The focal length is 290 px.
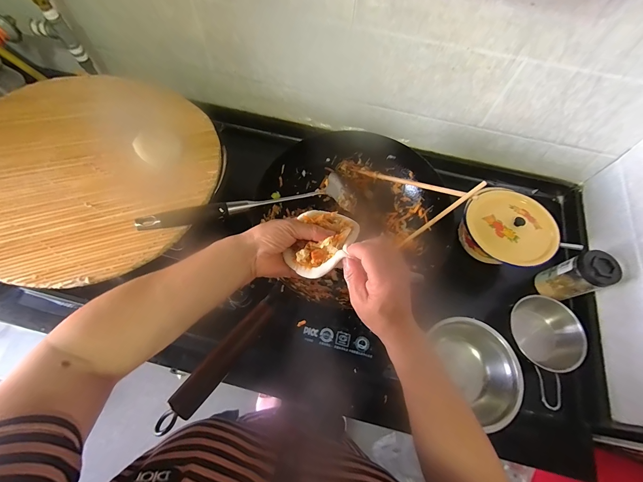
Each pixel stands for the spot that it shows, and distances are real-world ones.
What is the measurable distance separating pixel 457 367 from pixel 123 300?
0.55 meters

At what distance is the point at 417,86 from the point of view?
57.2 centimetres

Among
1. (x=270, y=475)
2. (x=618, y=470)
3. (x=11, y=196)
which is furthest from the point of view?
(x=618, y=470)

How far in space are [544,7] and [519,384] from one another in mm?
573

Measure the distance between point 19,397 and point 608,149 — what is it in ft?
3.05

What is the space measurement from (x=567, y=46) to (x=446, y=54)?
0.17m

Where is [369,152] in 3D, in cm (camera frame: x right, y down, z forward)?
(9.1, -16.9, 55.6)

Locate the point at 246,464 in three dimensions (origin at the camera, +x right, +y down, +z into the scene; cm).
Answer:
(-6.8, 20.1, 26.4)

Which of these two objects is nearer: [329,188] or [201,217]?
[201,217]

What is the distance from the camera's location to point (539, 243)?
21.54 inches

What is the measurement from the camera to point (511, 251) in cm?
54.8

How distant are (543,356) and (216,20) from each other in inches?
35.10

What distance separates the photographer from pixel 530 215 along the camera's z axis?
0.57 meters

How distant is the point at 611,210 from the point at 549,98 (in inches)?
10.26

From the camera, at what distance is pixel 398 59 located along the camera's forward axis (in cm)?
53.4

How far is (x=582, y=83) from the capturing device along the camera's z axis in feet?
1.63

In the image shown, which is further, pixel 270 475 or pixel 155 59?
pixel 155 59

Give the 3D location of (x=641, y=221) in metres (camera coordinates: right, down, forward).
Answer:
(0.564, -0.035, 0.515)

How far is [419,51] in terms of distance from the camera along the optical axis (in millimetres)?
514

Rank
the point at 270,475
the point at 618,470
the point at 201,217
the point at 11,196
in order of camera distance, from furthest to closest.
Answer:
the point at 618,470
the point at 11,196
the point at 201,217
the point at 270,475

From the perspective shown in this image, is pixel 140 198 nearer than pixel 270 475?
No

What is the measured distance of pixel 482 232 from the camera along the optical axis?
1.861 ft

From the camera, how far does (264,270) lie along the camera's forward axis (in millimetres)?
348
